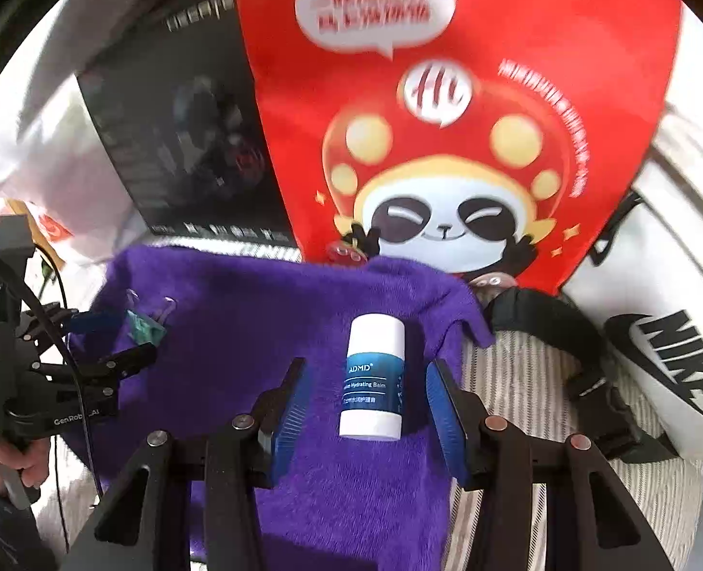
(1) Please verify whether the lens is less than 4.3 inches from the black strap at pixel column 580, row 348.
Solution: No
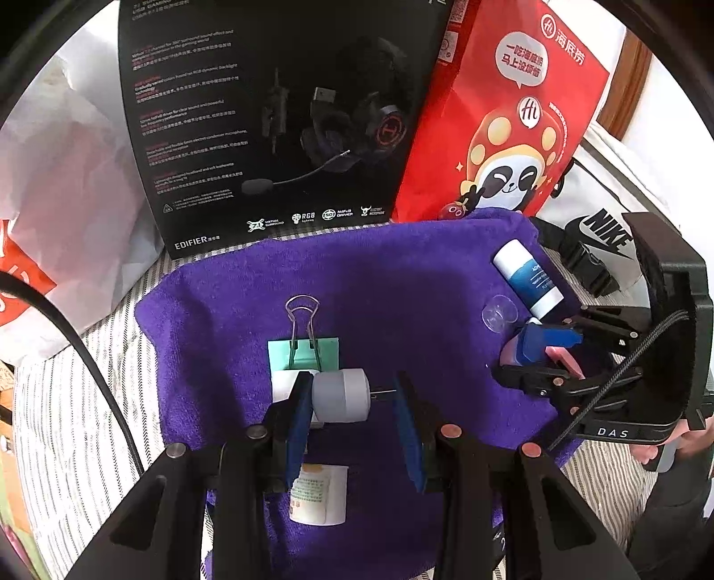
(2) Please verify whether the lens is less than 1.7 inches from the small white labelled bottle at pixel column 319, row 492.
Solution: No
